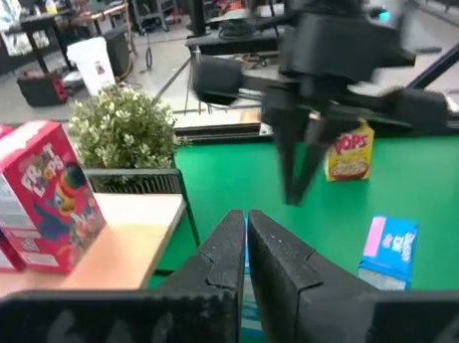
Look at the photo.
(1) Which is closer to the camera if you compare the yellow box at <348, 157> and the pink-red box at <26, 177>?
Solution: The pink-red box is nearer the lens.
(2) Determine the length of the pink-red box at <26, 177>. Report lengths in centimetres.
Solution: 12.4 cm.
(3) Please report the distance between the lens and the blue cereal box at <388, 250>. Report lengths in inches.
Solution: 11.3 in or so.
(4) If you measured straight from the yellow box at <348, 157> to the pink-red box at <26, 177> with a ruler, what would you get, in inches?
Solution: About 18.7 in.
